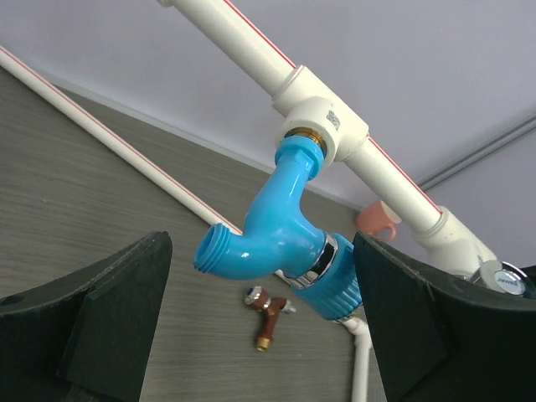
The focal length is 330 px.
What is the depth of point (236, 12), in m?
0.20
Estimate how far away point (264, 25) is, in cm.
54.8
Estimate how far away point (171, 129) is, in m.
0.68
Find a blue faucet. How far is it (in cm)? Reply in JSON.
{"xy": [280, 239], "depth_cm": 14.0}
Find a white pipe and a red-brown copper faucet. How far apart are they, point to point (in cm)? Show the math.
White pipe: at (216, 17), depth ~ 19.7 cm
Red-brown copper faucet: at (257, 297), depth ~ 55.2 cm
Offset in the image plane ~ 27.2 cm
Depth offset = 55.2 - 19.7 = 35.5 cm
Straight-line distance = sqrt(offset in the image plane**2 + depth offset**2) = sqrt(27.2**2 + 35.5**2) = 44.7 cm
